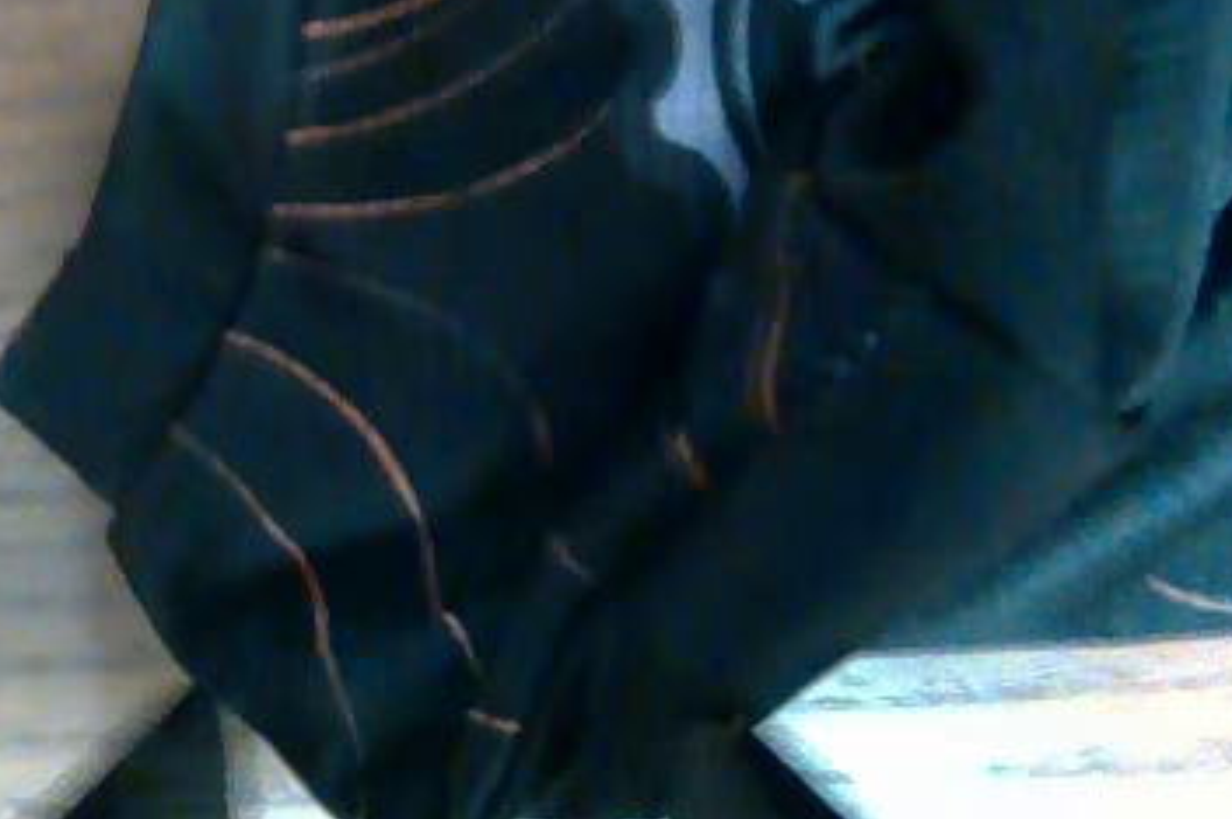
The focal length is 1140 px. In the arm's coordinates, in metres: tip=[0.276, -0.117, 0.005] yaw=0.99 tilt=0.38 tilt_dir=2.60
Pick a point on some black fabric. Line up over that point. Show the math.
Black fabric: at (586, 400)
Going straight down, the gripper lands at: (439, 723)
Gap right in the image ≈ 0.012 m
Gap up in the image ≈ 0.028 m
Image right, in the arm's axes = (cos(yaw), sin(yaw)) = (cos(0.99), sin(0.99)) = (0.549, 0.836)
Image up, in the arm's axes = (-sin(yaw), cos(yaw)) = (-0.836, 0.549)
Move = gap right × image right + gap up × image up = 0.012 × (0.549, 0.836) + 0.028 × (-0.836, 0.549) = (-0.017, 0.025) m
Goal = tip + move = (0.276, -0.117) + (-0.017, 0.025) = (0.259, -0.092) m
Distance to move = √((-0.017)² + 0.025²) = 0.030 m
Lined up to begin with (within 0.02 m)? 0.030 ≥ 0.02, so no
